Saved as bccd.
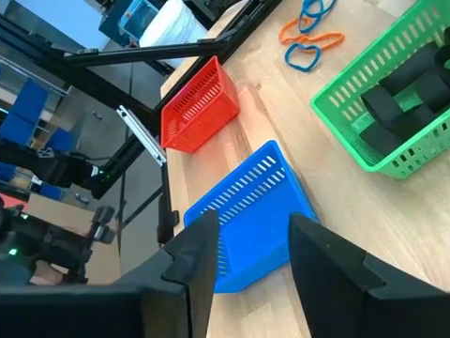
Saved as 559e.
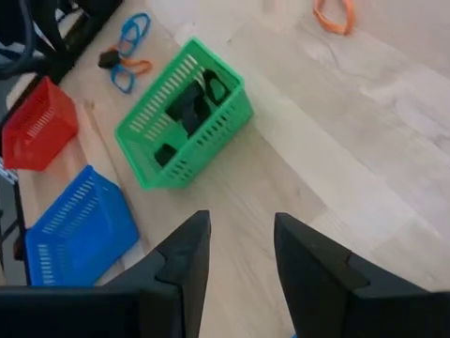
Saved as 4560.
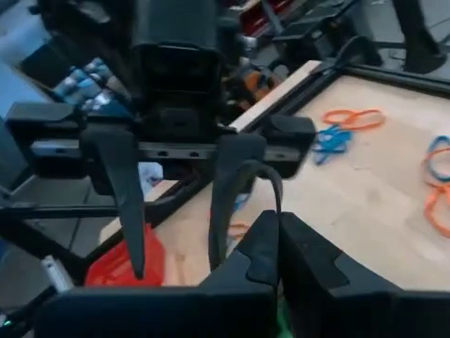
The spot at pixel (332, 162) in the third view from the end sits 32.8 cm from the camera.
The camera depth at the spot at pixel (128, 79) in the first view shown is 400.8 cm.
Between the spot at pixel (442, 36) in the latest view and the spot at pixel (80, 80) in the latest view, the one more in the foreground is the spot at pixel (442, 36) in the latest view.
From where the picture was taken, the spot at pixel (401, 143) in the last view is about 41.2 cm away.
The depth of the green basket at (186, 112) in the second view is 34.6 cm.
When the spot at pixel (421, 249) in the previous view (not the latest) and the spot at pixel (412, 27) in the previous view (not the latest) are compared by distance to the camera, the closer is the spot at pixel (421, 249) in the previous view (not the latest).
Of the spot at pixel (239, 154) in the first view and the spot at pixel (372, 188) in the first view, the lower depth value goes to the spot at pixel (372, 188) in the first view.
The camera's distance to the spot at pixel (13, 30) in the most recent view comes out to 397.5 cm.
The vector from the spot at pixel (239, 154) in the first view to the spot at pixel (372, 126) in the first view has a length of 20.7 cm.
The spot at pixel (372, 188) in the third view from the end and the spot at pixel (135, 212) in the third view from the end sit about 237.0 cm from each other.
